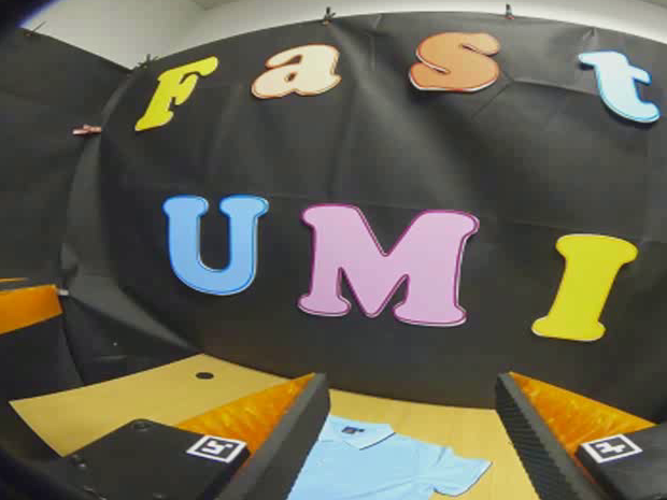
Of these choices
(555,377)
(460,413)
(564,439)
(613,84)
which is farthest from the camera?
(460,413)

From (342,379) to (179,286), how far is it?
0.53 meters

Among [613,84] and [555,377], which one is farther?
[555,377]

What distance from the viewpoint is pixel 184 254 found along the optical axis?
0.82 meters

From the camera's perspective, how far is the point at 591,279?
0.52m

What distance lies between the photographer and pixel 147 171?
2.525ft

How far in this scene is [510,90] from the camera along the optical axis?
19.66 inches

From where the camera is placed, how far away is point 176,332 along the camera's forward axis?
85.1 cm

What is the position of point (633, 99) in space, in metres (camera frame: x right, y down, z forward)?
(0.603, -0.395, 0.378)

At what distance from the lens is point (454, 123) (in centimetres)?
55.8

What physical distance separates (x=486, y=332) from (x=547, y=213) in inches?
12.37

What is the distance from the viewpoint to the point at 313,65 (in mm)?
635

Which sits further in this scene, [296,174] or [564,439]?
[296,174]

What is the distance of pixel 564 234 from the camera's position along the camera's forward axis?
0.52 m

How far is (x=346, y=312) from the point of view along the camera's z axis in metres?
0.71

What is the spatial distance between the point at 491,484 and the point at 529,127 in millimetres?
818

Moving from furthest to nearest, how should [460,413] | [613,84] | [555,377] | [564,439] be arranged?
[460,413] > [555,377] > [613,84] > [564,439]

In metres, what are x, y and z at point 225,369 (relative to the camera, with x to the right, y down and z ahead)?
(-0.362, 0.409, 0.911)

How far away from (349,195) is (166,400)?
734mm

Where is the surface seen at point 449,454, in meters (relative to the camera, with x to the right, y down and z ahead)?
(0.218, 0.510, 0.539)

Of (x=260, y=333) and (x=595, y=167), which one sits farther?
(x=260, y=333)

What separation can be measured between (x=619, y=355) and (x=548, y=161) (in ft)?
1.87

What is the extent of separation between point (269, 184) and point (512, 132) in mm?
525
